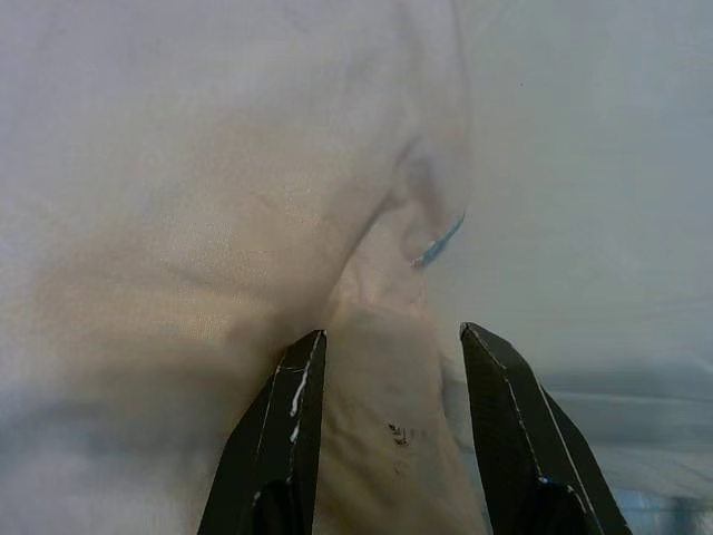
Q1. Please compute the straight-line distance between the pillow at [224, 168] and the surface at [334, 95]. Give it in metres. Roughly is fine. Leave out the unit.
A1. 0.03

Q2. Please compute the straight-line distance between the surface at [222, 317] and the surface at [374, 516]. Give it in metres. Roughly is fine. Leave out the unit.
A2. 0.06

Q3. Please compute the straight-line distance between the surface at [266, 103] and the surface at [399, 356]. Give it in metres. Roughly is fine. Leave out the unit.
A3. 0.07

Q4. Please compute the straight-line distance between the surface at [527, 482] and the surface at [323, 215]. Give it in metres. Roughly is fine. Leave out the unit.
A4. 0.06

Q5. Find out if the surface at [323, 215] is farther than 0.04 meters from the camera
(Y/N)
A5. Y

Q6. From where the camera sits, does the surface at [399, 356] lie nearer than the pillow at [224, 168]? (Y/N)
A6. N

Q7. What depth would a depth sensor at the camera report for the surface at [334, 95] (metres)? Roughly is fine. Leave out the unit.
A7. 0.10

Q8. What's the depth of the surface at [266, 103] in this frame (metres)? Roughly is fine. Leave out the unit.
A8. 0.10

